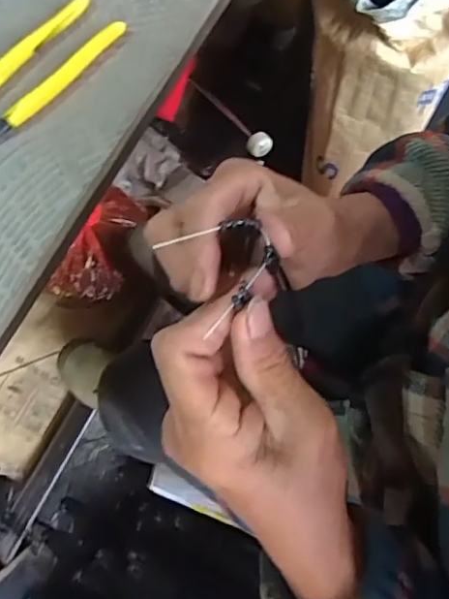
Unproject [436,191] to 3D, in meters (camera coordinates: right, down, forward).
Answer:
(0.130, -0.068, 0.332)

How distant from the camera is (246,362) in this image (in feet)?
0.724

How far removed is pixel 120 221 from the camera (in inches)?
41.62

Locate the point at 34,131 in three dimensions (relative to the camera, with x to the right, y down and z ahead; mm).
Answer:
(-130, -116, 361)

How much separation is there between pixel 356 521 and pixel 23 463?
87.2 centimetres

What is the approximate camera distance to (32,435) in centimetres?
101.8

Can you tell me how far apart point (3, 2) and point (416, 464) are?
0.445 meters

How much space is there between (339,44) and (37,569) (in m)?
1.043

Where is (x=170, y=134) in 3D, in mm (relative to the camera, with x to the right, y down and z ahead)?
(-123, -383, 1210)

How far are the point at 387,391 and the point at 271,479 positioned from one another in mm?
256

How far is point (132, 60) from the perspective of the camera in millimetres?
367

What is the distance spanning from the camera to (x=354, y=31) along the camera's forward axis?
0.620 m

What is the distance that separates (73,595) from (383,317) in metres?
0.764

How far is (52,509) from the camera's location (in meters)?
1.118

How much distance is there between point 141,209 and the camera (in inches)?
43.37

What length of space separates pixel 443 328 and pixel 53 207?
0.959ft

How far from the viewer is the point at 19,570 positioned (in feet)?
3.627

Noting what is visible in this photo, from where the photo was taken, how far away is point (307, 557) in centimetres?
24.1
